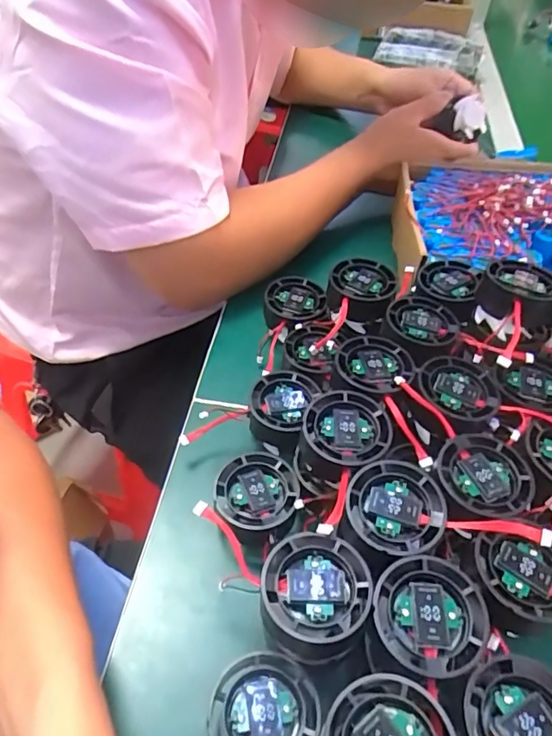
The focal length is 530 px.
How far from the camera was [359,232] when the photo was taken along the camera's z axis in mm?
588

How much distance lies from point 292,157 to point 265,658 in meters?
0.64

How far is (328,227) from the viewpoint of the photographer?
1.926 feet

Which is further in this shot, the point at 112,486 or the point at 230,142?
the point at 112,486

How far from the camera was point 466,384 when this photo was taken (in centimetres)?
34.5

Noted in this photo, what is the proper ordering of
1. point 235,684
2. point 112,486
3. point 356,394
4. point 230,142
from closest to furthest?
1. point 235,684
2. point 356,394
3. point 230,142
4. point 112,486

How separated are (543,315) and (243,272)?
0.805 ft

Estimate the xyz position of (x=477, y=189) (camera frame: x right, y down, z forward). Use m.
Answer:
(0.187, -0.165, 0.494)

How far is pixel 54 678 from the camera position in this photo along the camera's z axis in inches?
9.41

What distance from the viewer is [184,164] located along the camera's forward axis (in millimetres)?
400

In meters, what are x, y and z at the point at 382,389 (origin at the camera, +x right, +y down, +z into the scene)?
(0.068, 0.013, 0.340)

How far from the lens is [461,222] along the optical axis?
47.4 cm

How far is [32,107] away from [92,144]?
59 millimetres

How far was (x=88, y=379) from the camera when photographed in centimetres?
63.6

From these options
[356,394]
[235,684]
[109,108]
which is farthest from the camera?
[109,108]

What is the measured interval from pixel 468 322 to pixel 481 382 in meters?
0.06

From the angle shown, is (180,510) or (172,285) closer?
(180,510)

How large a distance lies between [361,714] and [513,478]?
5.94 inches

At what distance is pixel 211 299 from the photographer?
49.5 centimetres

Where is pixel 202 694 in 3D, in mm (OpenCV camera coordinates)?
(-40, 177, 288)

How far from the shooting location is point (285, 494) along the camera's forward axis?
335 mm

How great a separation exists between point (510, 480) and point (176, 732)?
225mm

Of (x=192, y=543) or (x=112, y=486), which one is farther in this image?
(x=112, y=486)
